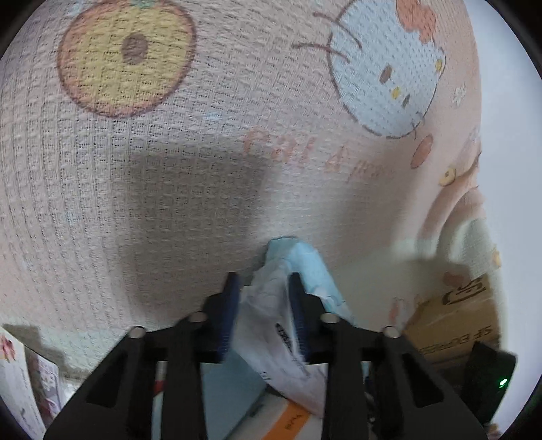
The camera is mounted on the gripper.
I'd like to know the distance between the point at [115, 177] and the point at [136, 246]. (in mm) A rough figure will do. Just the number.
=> 43
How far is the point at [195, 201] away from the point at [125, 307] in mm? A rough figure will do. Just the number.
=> 92
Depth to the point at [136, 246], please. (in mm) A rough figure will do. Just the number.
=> 102
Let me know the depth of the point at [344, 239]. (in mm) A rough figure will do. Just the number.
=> 225
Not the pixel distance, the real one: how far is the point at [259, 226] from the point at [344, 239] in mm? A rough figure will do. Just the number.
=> 123
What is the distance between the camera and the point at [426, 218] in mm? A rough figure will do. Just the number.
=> 364
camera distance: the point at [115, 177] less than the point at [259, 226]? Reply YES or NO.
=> YES
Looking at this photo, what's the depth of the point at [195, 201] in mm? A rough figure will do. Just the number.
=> 109
